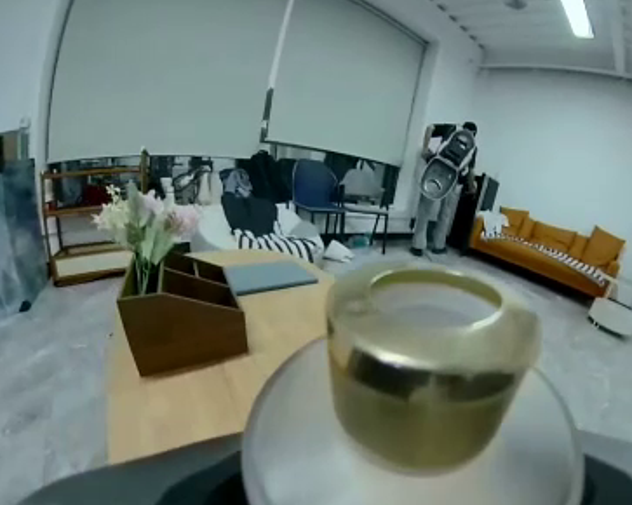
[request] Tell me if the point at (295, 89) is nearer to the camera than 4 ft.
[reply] no
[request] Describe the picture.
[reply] A gold-colored, cup-like object looms close to the camera above a wooden table with a flower-filled organizer, in a room with window blinds, chairs, an orange couch and a person carrying something in the background.
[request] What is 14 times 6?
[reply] 84
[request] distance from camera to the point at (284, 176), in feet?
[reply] The camera is 8.0 ft from the point at (284, 176).
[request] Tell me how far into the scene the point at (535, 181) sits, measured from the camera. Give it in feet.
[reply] It's roughly 7.6 ft from the lens.
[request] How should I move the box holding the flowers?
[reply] Lift it by its sides and keep it upright so the flowers don't fall out.
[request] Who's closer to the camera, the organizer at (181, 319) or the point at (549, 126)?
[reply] Looks like the organizer at (181, 319).
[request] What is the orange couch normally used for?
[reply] Sitting or lounging
